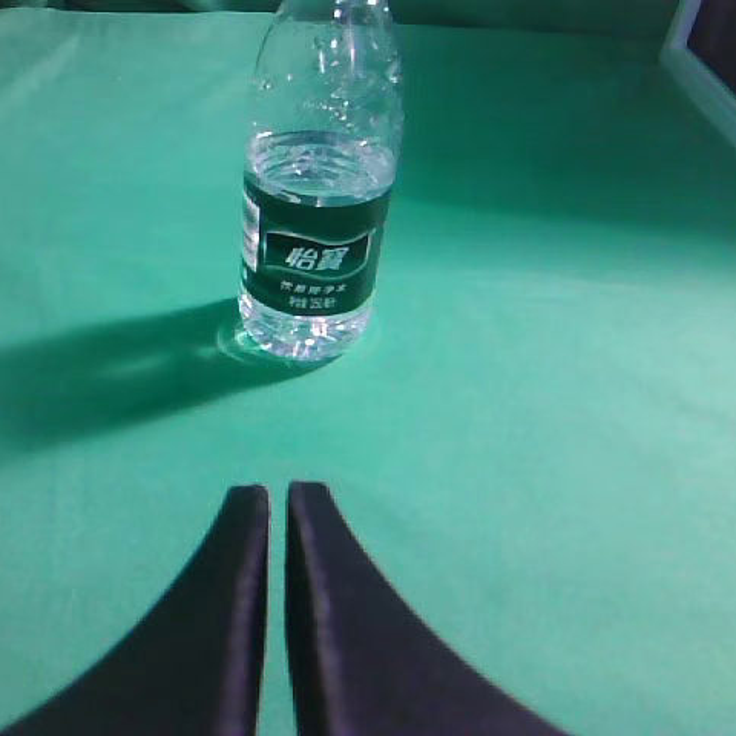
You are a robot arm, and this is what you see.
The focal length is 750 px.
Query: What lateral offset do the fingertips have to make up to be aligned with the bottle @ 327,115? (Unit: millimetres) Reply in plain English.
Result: To be in line with the bottle @ 327,115, the fingertips should slide 17mm to the right.
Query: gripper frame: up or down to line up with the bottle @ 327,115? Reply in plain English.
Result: In the end effector's frame, pointing straight at the bottle @ 327,115 requires the gripper to move up.
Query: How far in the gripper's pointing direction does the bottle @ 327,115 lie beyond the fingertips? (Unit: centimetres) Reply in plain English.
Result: Projected onto the approach axis, the distance from the fingertips to the bottle @ 327,115 comes to 17.9cm.
